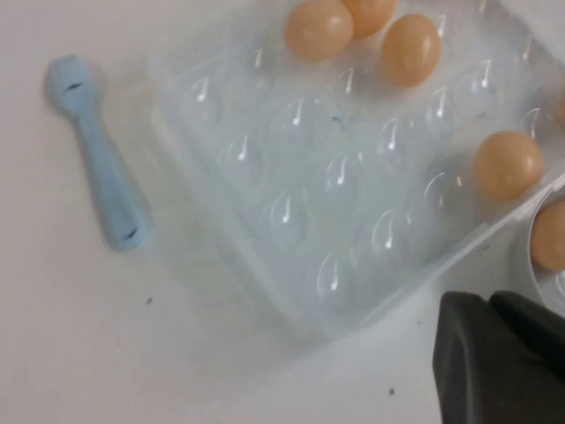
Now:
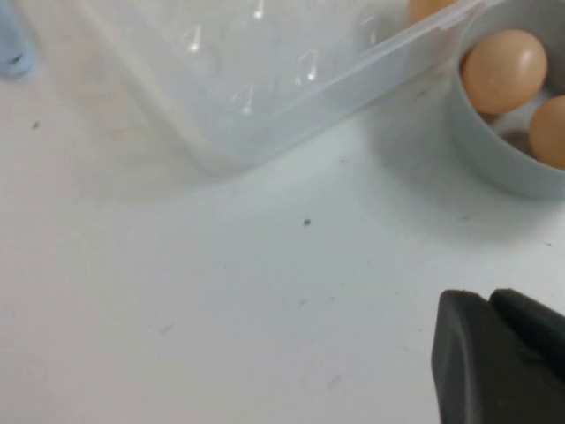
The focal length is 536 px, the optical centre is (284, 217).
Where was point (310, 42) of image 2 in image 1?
[383, 200]
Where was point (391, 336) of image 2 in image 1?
out of view
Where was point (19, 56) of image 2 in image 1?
[134, 230]
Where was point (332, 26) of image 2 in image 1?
[401, 182]
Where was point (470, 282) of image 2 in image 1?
out of view
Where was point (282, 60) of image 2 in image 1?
[359, 220]
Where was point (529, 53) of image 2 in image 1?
out of view
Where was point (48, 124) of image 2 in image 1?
[165, 296]
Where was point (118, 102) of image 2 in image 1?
[222, 270]
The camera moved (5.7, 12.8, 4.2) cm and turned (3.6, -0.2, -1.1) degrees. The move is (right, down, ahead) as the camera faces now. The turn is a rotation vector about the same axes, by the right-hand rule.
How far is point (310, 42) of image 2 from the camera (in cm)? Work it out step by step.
Match in image 1: (383, 200)
Lens distortion: small
Without the rotation = (383, 200) rotated by (-3.6, 0.2, 1.1) degrees = (385, 236)
Disparity in y = 236 - 42 = 194 px
Pixels from centre = 236 - 217 = 19 px
Depth = (focal length * move down - pixels from centre * move ahead) / disparity = (536 * 12.8 - 19 * 4.2) / 194 = (6860.8 - 79.8) / 194 = 6781 / 194 = 35.0 cm
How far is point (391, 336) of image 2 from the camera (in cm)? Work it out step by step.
Match in image 1: out of view, so can't triangulate
Depth by eye ≈ 27.0 cm
